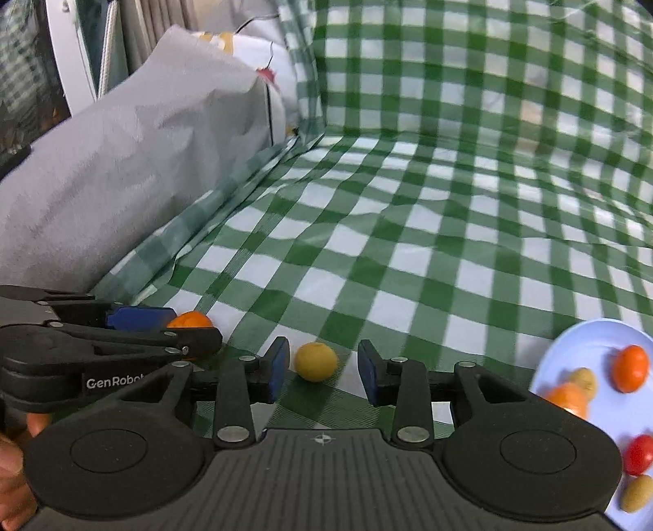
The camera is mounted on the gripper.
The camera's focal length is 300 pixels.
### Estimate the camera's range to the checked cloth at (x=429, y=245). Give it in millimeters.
Approximately 272 mm.

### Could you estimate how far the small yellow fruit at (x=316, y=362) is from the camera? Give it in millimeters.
Approximately 187 mm.

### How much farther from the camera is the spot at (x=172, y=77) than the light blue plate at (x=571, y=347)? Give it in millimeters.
Approximately 99 mm.

